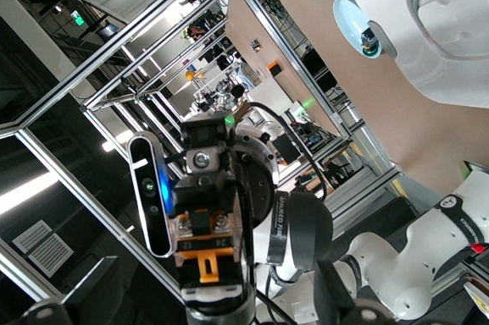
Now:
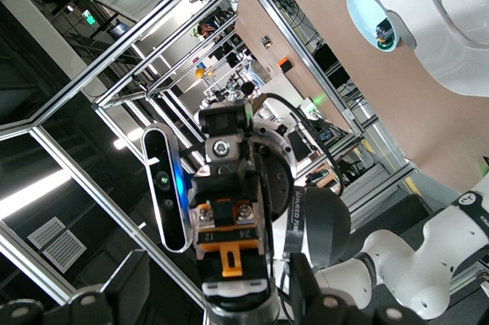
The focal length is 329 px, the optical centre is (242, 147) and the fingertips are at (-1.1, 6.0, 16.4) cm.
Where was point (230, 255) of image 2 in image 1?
[207, 262]
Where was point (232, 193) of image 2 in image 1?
[210, 204]
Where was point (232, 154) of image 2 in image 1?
[212, 165]
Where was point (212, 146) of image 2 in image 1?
[192, 158]
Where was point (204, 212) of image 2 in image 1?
[183, 222]
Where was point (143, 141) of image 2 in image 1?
[129, 148]
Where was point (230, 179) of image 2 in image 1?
[208, 190]
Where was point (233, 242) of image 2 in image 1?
[210, 250]
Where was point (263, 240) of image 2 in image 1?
[239, 248]
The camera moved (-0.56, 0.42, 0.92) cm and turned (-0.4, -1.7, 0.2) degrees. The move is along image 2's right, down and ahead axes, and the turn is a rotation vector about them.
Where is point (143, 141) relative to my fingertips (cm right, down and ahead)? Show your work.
In image 1: (129, 148)
Lens distortion: small
Without the rotation = (129, 148) rotated by (0.4, 1.7, -0.2) degrees = (140, 146)
Parallax in y = 146 - 141 = 5 px, too small to triangulate
Depth ≈ 28.4 cm
Right of the camera = (x - centre x) * depth / focal length = (143 - 242) * 28.4 / 329 = -8.5 cm
Down from the camera = (y - centre y) * depth / focal length = (141 - 147) * 28.4 / 329 = -0.5 cm
Offset = (right, down, depth) - fingertips = (-8.5, -0.5, 28.4) - (-1.1, 6.0, 16.4) = (-7.4, -6.5, 12.0) cm
Between the fingers? no
